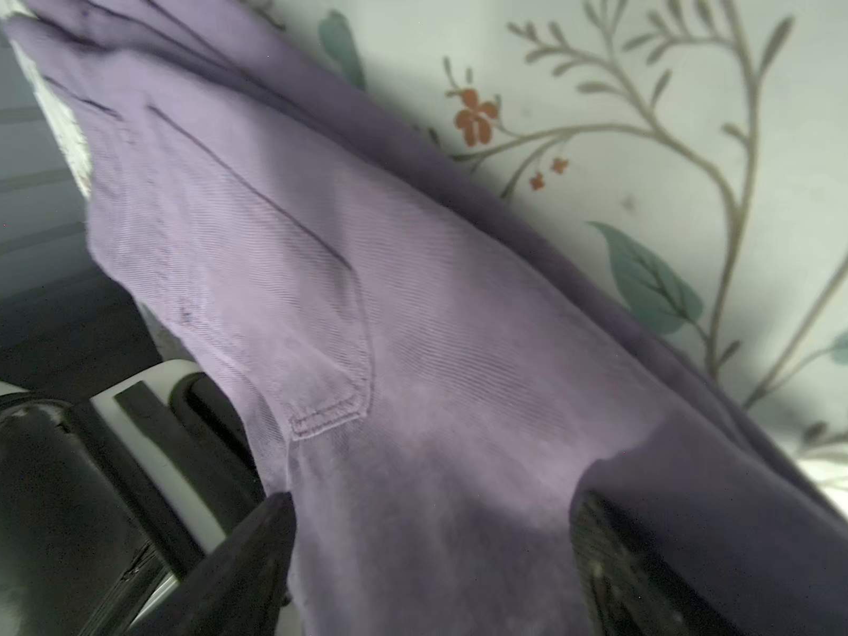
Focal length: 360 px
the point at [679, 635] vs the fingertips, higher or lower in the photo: lower
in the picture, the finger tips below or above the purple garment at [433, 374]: below
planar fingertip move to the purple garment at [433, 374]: right: 0.1 centimetres, up: 1.8 centimetres
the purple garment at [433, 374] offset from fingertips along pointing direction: 3.3 centimetres
